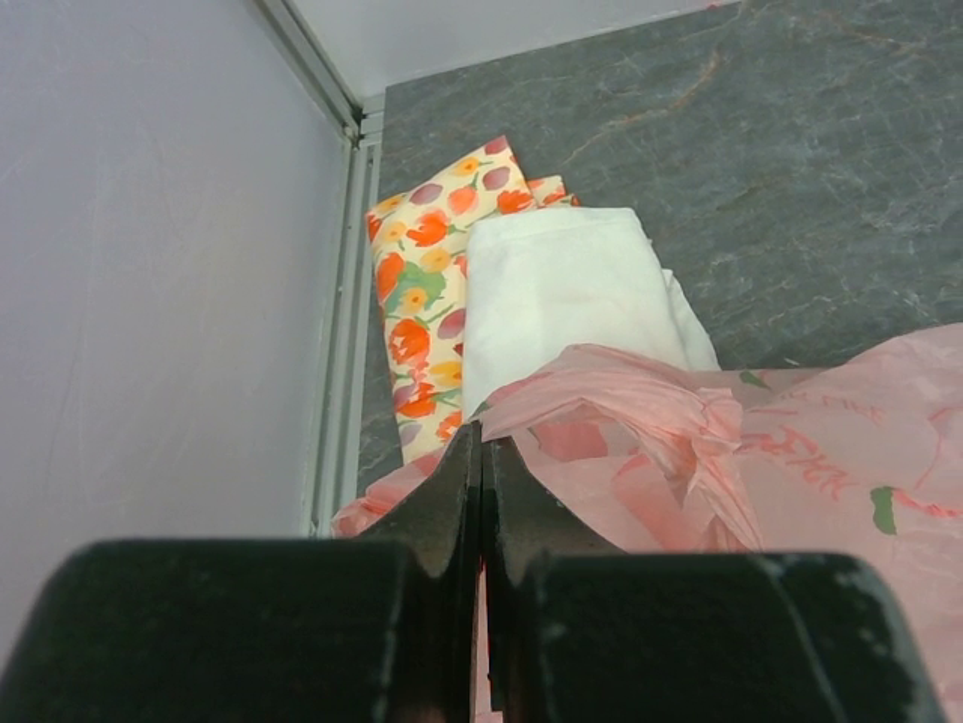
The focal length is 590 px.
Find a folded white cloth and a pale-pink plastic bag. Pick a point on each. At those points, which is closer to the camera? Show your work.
Folded white cloth: pixel (565, 294), depth ≈ 44.4 cm
Pale-pink plastic bag: pixel (766, 436), depth ≈ 36.6 cm
Depths: 36.6 < 44.4
Closer to the camera: pale-pink plastic bag
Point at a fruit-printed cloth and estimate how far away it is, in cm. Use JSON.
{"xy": [420, 286], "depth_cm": 50.5}
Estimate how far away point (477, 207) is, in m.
0.532
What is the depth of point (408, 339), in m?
0.491
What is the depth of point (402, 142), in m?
0.621
